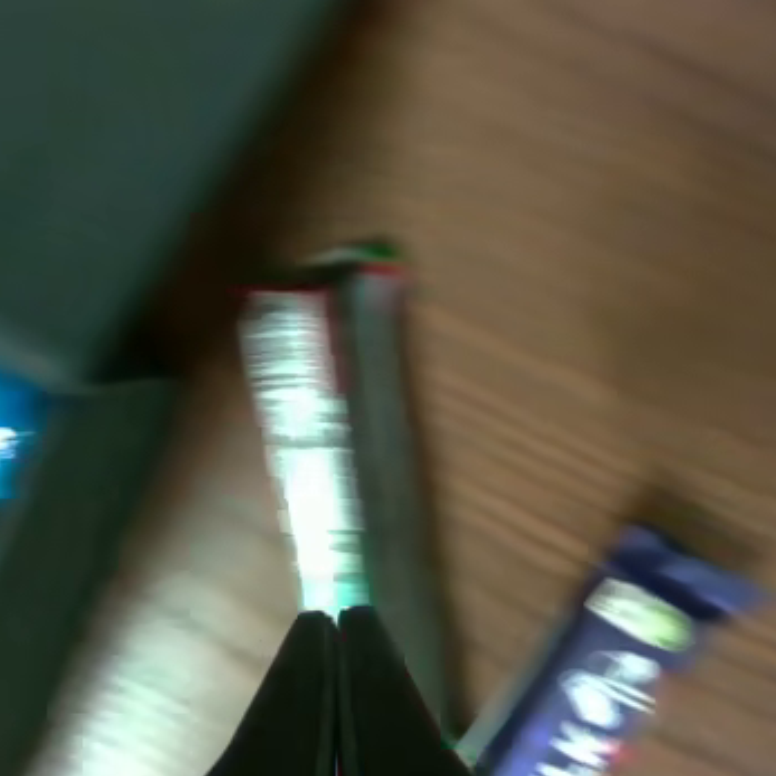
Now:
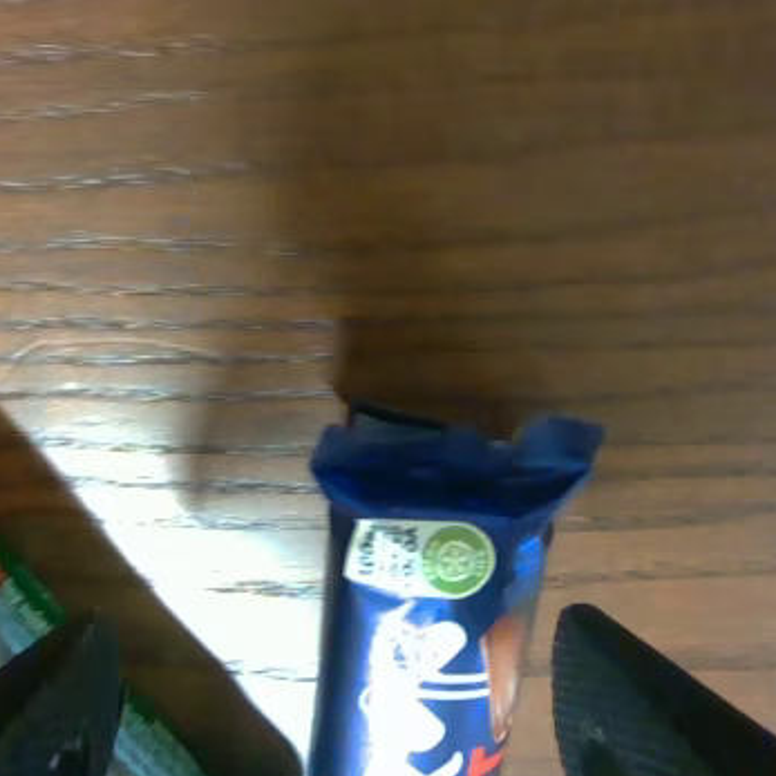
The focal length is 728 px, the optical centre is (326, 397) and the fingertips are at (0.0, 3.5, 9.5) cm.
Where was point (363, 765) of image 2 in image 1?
[549, 717]
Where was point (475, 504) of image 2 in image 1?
[685, 602]
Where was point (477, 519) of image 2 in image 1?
[683, 611]
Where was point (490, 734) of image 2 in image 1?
[638, 736]
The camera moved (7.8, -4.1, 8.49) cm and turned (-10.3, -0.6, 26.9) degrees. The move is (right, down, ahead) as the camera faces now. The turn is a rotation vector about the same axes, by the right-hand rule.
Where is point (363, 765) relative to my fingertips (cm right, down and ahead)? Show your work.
Same point in image 1: (549, 717)
Lens distortion: small
With the camera's turn undone = (549, 717) rotated by (10.3, 0.6, -26.9) degrees = (633, 448)
Shift in y = 448 − 765 = -317 px
Pixels from centre = 448 − 397 = 51 px
Depth = (focal length × move down − pixels from centre × move ahead) / shift = (728 × (-4.1) − 51 × 8.49) / (-317) = (-2984.8 − 432.99) / (-317) = -3417.79 / (-317) = 10.8 cm
Right of the camera = (x − centre x) × depth / focal length = (363 − 326) × 10.8 / 728 = 0.5 cm
Down from the camera = (y − centre y) × depth / focal length = (765 − 397) × 10.8 / 728 = 5.5 cm
Offset = (right, down, depth) − fingertips = (0.5, 5.5, 10.8) − (0.0, 3.5, 9.5) = (0.5, 2.0, 1.3) cm
If I closed now, would that point be between the fingertips? no
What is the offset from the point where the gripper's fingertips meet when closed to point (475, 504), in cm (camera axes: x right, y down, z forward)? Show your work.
Same point in image 1: (685, 602)
Lens distortion: small
With the camera's turn undone = (685, 602) rotated by (10.3, 0.6, -26.9) degrees = (713, 289)
Shift in x = 713 − 475 = 238 px
Pixels from centre = 713 − 326 = 387 px
Depth = (focal length × move right − pixels from centre × move ahead) / shift = (728 × 7.8 − 387 × 8.49) / 238 = (5678.4 − 3285.63) / 238 = 2392.77 / 238 = 10.1 cm
Right of the camera = (x − centre x) × depth / focal length = (475 − 326) × 10.1 / 728 = 2.1 cm
Down from the camera = (y − centre y) × depth / focal length = (504 − 397) × 10.1 / 728 = 1.5 cm
Offset = (right, down, depth) − fingertips = (2.1, 1.5, 10.1) − (0.0, 3.5, 9.5) = (2.1, -2.0, 0.6) cm
If I closed now, would that point be between the fingertips? maybe
